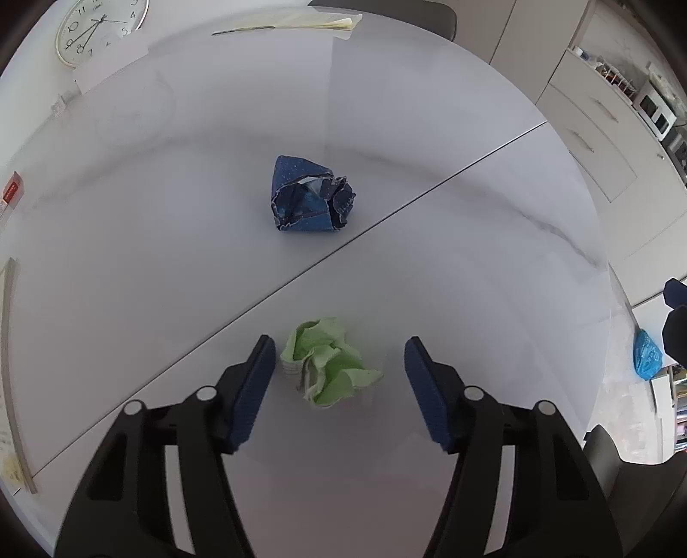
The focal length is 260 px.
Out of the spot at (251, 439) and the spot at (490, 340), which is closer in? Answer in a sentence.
That would be the spot at (251, 439).
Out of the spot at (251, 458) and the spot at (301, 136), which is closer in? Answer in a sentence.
That would be the spot at (251, 458).
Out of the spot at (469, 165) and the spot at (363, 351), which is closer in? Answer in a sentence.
That would be the spot at (363, 351).
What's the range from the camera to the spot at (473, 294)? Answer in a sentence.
It's 14.4 cm away.
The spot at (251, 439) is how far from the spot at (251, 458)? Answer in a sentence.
That's roughly 1.1 cm.
